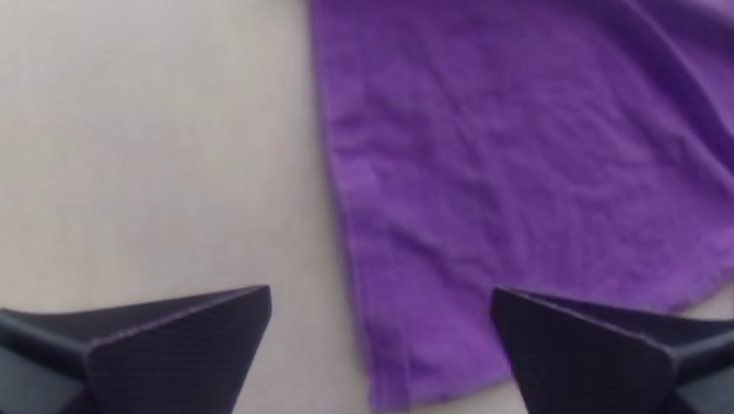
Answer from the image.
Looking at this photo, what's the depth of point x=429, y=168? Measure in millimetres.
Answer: 187 millimetres
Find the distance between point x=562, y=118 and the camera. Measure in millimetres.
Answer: 196 millimetres
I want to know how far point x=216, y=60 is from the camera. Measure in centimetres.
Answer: 16.9 centimetres
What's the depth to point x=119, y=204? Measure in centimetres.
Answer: 16.7 centimetres
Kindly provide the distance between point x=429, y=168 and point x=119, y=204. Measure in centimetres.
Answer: 16.3 centimetres
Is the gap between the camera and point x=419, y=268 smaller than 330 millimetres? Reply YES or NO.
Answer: YES
